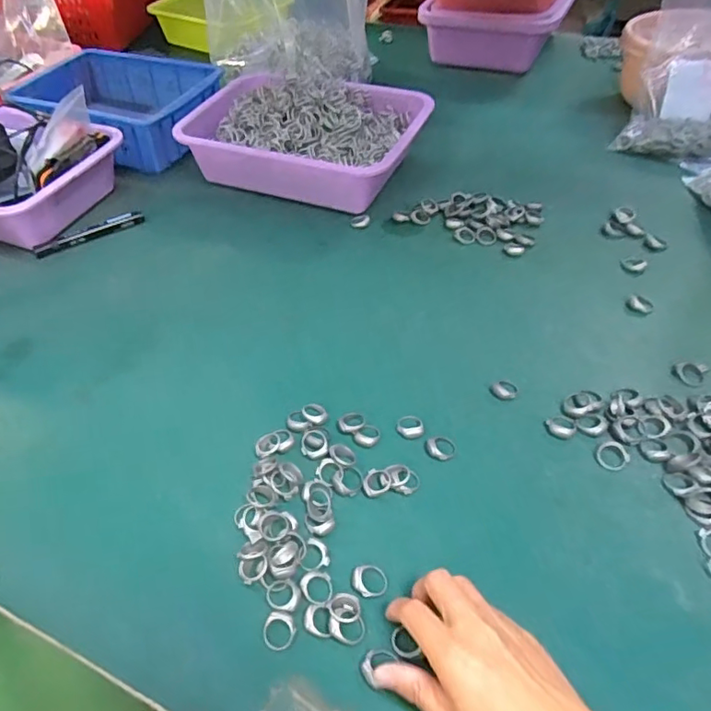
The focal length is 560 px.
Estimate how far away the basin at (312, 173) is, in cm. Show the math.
Edges: (178, 122), (403, 160)
Real size ≈ 31.4 cm
Size in pixels = sqrt((403 - 178)^2 + (160 - 122)^2) = 228 px
Depth = focal length * real size / size in pixels = 560 * 31.4 / 228 = 77.1 cm
